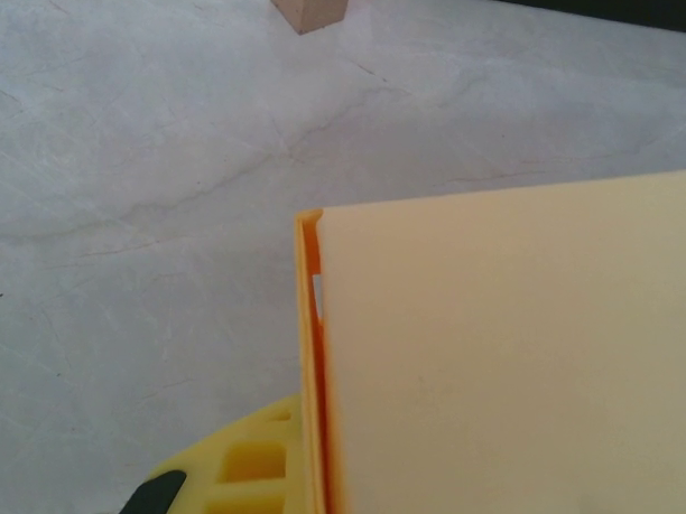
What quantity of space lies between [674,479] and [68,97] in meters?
0.231

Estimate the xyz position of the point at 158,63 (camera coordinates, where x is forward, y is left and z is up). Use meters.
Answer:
(0.205, 0.088, 0.092)

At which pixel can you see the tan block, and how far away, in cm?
(309, 2), 21.3 cm

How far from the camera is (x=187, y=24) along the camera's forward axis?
21.7 cm

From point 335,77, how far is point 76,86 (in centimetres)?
12.0

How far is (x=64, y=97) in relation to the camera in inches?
7.44

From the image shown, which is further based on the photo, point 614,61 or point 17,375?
point 614,61

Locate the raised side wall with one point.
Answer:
(309, 365)

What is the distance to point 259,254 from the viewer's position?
181mm

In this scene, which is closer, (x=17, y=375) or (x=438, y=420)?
(x=438, y=420)

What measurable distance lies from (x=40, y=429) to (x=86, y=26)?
0.180 meters

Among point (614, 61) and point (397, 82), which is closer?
point (397, 82)

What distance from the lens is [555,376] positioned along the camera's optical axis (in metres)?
0.048

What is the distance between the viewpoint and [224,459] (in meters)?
0.064

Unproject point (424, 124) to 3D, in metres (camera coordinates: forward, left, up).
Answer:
(0.223, -0.041, 0.067)

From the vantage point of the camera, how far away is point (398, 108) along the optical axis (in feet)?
0.734

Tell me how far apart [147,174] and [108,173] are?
1.6 centimetres

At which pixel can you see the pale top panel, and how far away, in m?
[508, 354], 0.049 m

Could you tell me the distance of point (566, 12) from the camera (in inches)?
10.97

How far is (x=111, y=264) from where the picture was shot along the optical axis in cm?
16.7
